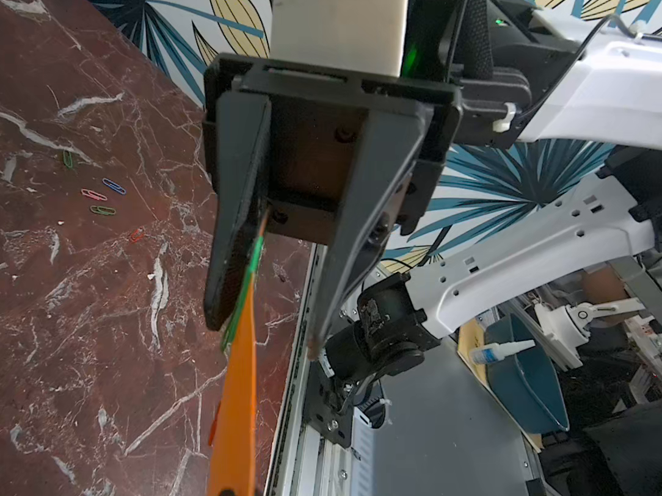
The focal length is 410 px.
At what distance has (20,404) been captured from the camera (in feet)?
0.822

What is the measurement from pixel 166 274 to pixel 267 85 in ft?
1.043

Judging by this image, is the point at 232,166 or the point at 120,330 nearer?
the point at 232,166

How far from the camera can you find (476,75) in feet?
0.783

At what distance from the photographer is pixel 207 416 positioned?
37.0 cm

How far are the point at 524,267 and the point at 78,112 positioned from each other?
0.506 m

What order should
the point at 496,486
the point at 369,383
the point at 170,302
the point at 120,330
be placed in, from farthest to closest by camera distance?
1. the point at 496,486
2. the point at 369,383
3. the point at 170,302
4. the point at 120,330

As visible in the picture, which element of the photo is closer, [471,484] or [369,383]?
[369,383]

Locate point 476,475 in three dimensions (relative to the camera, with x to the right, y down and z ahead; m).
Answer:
(0.212, 0.330, 0.680)

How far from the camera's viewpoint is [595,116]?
0.303 meters

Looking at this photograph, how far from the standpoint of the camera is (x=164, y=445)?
321mm

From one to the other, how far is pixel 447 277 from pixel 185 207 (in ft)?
1.032

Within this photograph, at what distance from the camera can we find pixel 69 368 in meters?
0.291

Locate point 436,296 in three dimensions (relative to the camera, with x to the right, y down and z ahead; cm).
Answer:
(10.2, 4.9, 45.6)

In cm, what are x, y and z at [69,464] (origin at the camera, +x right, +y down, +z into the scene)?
(-18.9, 14.8, 25.7)

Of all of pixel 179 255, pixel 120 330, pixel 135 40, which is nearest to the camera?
pixel 120 330

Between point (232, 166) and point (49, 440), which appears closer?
point (232, 166)

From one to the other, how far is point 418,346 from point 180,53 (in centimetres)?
56.1

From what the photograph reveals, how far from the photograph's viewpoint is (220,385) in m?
0.400

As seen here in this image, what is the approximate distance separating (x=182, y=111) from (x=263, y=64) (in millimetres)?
509

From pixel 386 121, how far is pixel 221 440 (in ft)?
0.368

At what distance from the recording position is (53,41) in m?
0.477

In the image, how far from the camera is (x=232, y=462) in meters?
0.088
